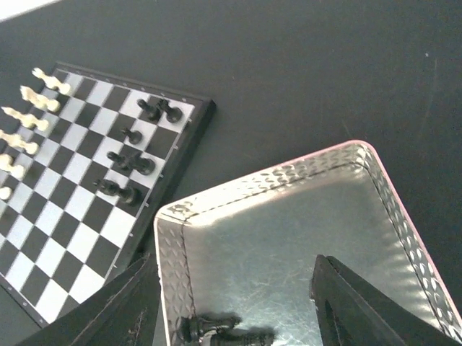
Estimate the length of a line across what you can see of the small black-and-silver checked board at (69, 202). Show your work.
True span ≈ 27.1 cm
Edges: (16, 299), (136, 81)
Span in pixels = √((136 - 16)² + (299 - 81)²) = 249 px
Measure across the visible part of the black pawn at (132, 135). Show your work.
True span ≈ 2.0 cm
Edges: (125, 127), (138, 141)
Span in pixels = √((138 - 125)² + (141 - 127)²) = 19 px
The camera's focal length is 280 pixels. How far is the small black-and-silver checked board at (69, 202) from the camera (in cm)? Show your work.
Depth = focal length · true span / span in pixels = 280 · 27.1 / 249 = 30.5 cm
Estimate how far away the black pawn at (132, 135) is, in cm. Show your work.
Depth = focal length · true span / span in pixels = 280 · 2.0 / 19 = 29.5 cm
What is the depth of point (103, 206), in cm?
29.2
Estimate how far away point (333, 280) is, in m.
0.075
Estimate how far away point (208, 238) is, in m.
0.252
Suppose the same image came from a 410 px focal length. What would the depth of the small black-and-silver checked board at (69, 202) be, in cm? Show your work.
Depth = focal length · true span / span in pixels = 410 · 27.1 / 249 = 44.6 cm
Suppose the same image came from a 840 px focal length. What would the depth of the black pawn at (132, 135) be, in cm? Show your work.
Depth = focal length · true span / span in pixels = 840 · 2.0 / 19 = 88.4 cm
